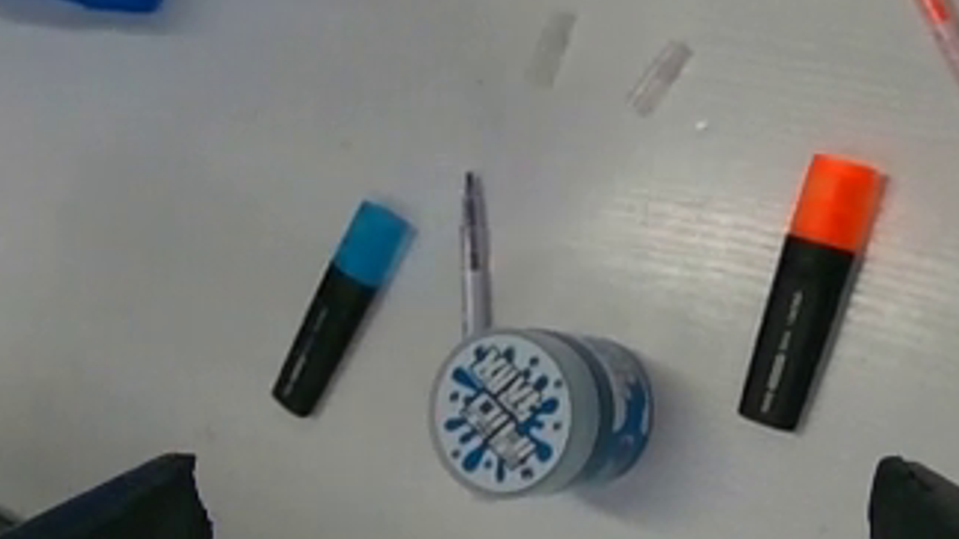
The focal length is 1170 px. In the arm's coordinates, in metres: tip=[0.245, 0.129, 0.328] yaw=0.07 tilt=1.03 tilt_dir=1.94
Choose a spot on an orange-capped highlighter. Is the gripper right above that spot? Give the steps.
Orange-capped highlighter: pixel (833, 223)
Going straight down, the gripper lands at: (949, 456)
Gap right in the image ≈ -0.036 m
Gap up in the image ≈ 0.087 m
Image right, in the arm's axes = (cos(yaw), sin(yaw)) = (cos(0.07), sin(0.07)) = (0.998, 0.070)
Image up, in the arm's axes = (-sin(yaw), cos(yaw)) = (-0.070, 0.998)
Move = gap right * image right + gap up * image up = -0.036 * (0.998, 0.070) + 0.087 * (-0.070, 0.998) = (-0.042, 0.084) m
Goal = tip + move = (0.245, 0.129) + (-0.042, 0.084) = (0.203, 0.213) m
Length of the move = sqrt((-0.042)^2 + 0.084^2) = 0.094 m
Lined up (within 0.02 m)? 0.094 >= 0.02, so no
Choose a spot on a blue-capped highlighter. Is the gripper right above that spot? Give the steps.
Blue-capped highlighter: pixel (365, 262)
Going straight down, the gripper lands at: (949, 456)
Gap right in the image ≈ -0.250 m
Gap up in the image ≈ 0.087 m
Image right, in the arm's axes = (cos(yaw), sin(yaw)) = (cos(0.07), sin(0.07)) = (0.998, 0.070)
Image up, in the arm's axes = (-sin(yaw), cos(yaw)) = (-0.070, 0.998)
Move = gap right * image right + gap up * image up = -0.250 * (0.998, 0.070) + 0.087 * (-0.070, 0.998) = (-0.256, 0.069) m
Goal = tip + move = (0.245, 0.129) + (-0.256, 0.069) = (-0.011, 0.198) m
Length of the move = sqrt((-0.256)^2 + 0.069^2) = 0.265 m
Lined up (within 0.02 m)? 0.265 >= 0.02, so no
